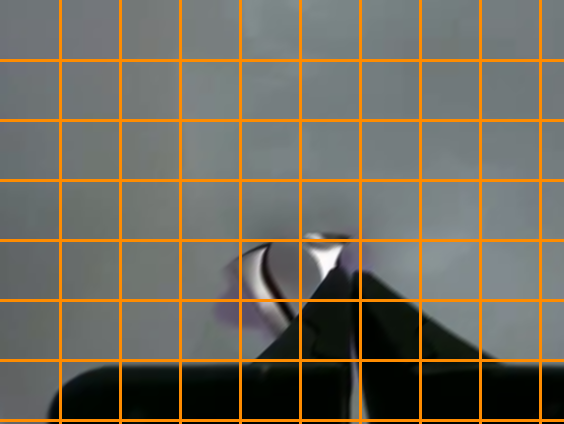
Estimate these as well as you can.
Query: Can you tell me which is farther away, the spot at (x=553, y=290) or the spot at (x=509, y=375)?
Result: The spot at (x=553, y=290)
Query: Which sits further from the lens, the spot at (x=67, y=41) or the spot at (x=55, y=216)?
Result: The spot at (x=55, y=216)
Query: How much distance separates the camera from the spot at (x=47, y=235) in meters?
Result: 0.162 meters
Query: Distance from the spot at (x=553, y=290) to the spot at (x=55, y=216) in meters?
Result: 0.199 meters
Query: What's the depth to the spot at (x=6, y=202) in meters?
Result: 0.157 meters
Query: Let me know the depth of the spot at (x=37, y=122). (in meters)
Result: 0.143 meters
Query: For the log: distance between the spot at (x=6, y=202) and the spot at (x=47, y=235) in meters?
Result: 0.019 meters
